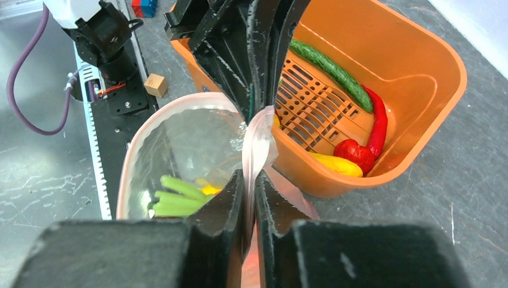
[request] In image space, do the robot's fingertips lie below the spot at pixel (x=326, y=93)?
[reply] Yes.
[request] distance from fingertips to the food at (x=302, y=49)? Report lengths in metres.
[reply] 0.427 m, roughly.
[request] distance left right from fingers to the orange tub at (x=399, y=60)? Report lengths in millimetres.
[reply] Around 241 mm right.
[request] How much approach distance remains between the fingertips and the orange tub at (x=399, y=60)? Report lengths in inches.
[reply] Still 11.5 in.
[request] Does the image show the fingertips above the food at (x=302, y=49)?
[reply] No.
